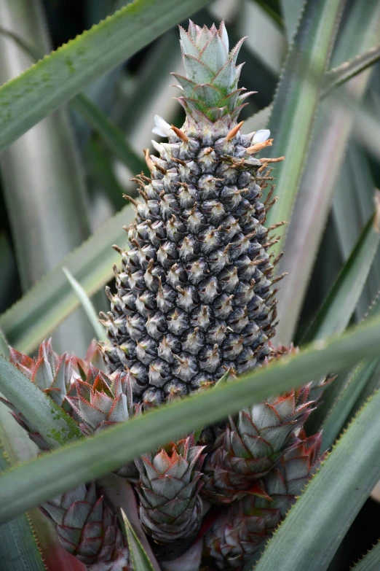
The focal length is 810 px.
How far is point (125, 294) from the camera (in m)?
0.622
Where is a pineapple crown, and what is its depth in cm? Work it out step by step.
Position in the image: (208, 83)
Edge pixels: (204, 136), (212, 25)
Apparent span = √((212 − 204)² + (136 − 25)²) = 111 px
Actual span ≈ 7.9 cm
Distance = focal length × actual span ÷ apparent span = 810 × 7.9 ÷ 111 = 57.6 cm
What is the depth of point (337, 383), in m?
0.692
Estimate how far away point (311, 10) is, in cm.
74.1
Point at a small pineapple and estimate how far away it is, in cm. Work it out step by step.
Position in the image: (195, 241)
Edge pixels: (177, 395), (221, 25)
Apparent span = √((221 − 177)² + (395 − 25)²) = 373 px
Actual span ≈ 27.2 cm
Distance = focal length × actual span ÷ apparent span = 810 × 27.2 ÷ 373 = 59.1 cm
